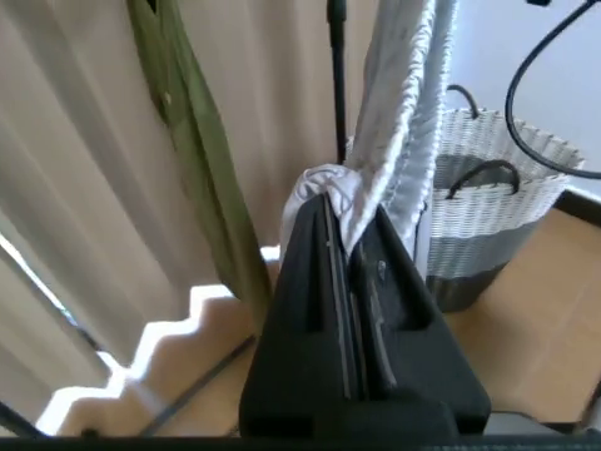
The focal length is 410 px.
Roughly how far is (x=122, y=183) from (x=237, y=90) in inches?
11.77

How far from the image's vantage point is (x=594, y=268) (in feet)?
3.862

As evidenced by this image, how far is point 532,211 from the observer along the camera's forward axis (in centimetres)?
79.4

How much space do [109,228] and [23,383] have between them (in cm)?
37.5

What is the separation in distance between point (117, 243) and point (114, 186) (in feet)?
0.422

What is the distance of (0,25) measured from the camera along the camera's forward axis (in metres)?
0.542

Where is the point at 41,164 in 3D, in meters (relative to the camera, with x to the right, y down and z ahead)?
(-0.417, -0.098, 0.660)

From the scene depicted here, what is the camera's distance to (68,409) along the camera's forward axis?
0.956 m

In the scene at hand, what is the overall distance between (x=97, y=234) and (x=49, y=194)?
125 millimetres

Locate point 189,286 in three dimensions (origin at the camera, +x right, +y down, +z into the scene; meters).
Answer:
(-0.286, 0.155, 1.055)

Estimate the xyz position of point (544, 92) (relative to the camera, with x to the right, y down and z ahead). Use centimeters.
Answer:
(74.2, -40.8, 122.5)

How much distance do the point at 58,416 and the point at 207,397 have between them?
33.8 cm

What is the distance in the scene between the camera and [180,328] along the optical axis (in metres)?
1.092

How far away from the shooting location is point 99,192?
2.480ft

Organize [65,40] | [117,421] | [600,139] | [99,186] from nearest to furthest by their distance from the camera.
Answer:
[65,40] < [99,186] < [117,421] < [600,139]

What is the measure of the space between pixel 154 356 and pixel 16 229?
51.2 centimetres

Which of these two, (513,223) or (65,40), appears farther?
(513,223)

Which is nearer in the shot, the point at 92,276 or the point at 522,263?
the point at 92,276

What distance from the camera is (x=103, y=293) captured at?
0.866m

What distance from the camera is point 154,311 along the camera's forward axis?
39.20 inches

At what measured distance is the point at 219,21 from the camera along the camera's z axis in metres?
0.756

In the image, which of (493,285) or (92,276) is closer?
(92,276)

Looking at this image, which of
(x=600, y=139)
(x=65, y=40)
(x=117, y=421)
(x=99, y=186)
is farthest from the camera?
(x=600, y=139)
